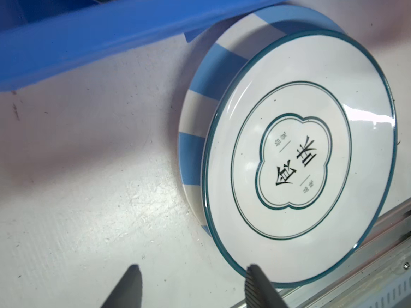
Prompt: For the log: distance between the surface at (217, 175) and the blue-white striped plate located at (194, 142)? Report lengths in centimetres. A rough figure will do.
Response: 3 centimetres

Prompt: The blue-white striped plate located at (194, 142) and the surface at (408, 9): which is further from the camera?
Response: The surface at (408, 9)

Prompt: I'd like the distance from the camera to the surface at (3, 70). Report lengths in centimetres. A rough figure will do.
Response: 6 centimetres

Prompt: Estimate how far from the lens the surface at (217, 175) is. Report lengths in centimetres. A rough figure will do.
Response: 17 centimetres

Prompt: Compare the surface at (252, 144) with the surface at (402, 122): which one is closer to the camera?
Response: The surface at (252, 144)

